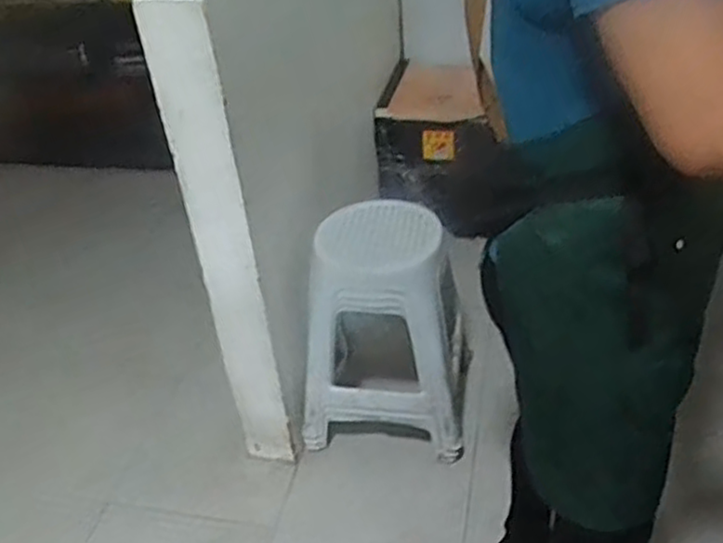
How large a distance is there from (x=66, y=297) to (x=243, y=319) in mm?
982

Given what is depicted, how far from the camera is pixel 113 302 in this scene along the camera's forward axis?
221.6cm

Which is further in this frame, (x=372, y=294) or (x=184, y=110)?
(x=372, y=294)

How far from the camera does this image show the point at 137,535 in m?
1.558

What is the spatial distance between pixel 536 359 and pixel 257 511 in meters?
0.952

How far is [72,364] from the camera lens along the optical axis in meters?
2.115

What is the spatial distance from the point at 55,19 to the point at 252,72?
3.437 feet

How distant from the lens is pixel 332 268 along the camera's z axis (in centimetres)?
146.9

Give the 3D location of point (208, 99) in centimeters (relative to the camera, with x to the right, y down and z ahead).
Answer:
(-24.9, -28.0, 119.0)

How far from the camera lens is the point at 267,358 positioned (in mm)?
1518

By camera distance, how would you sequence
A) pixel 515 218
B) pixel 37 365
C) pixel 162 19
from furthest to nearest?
pixel 37 365 → pixel 162 19 → pixel 515 218

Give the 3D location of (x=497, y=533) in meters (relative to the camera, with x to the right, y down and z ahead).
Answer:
(0.277, 0.532, 1.488)

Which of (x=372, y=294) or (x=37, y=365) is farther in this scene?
(x=37, y=365)

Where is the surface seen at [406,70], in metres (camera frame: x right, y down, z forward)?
(0.153, -0.681, 2.478)

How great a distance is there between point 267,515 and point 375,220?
0.670 meters

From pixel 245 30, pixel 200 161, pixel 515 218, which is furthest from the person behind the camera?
pixel 245 30

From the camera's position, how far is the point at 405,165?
232.0cm

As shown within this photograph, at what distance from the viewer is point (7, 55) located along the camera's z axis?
222.5cm

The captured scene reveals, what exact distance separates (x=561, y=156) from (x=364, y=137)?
57.54 inches

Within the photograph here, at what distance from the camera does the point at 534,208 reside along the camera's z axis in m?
0.792

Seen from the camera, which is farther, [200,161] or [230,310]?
[230,310]

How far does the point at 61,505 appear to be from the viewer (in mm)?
1642

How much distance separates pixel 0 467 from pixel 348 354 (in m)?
0.869
